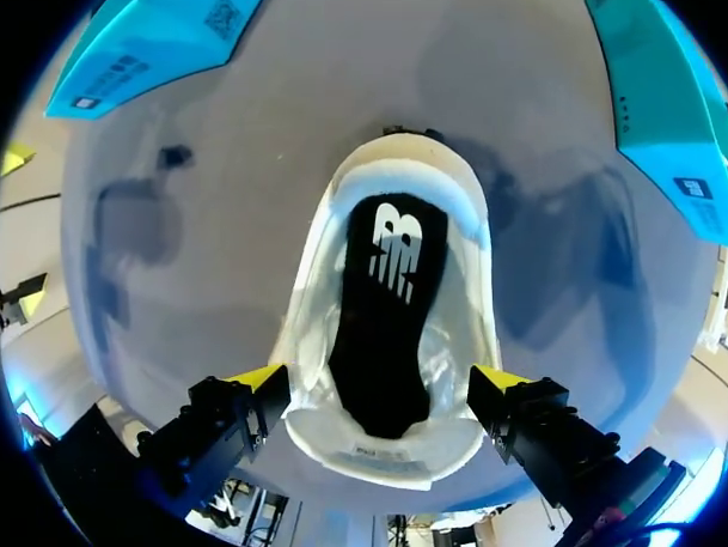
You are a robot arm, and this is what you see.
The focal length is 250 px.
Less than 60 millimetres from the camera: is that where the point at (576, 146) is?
No.
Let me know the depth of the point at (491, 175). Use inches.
6.6 inches.
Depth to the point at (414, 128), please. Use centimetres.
16.4 centimetres.
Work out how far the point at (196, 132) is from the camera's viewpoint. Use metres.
0.176 metres.
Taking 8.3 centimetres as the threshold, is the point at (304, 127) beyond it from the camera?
Yes.
